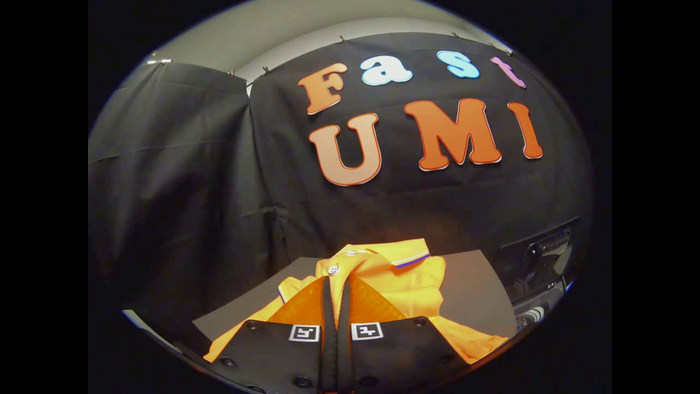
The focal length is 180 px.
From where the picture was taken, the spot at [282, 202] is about 826 mm away.
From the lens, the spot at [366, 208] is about 746 mm away.
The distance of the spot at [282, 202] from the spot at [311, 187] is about 173 mm.
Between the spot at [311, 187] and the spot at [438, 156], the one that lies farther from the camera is the spot at [311, 187].
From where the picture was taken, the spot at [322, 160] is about 768 mm away.
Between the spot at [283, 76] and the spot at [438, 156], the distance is 987 mm.
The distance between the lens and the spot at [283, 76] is 743 mm.
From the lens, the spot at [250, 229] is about 697 mm away.
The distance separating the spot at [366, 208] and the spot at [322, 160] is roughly 311 mm.
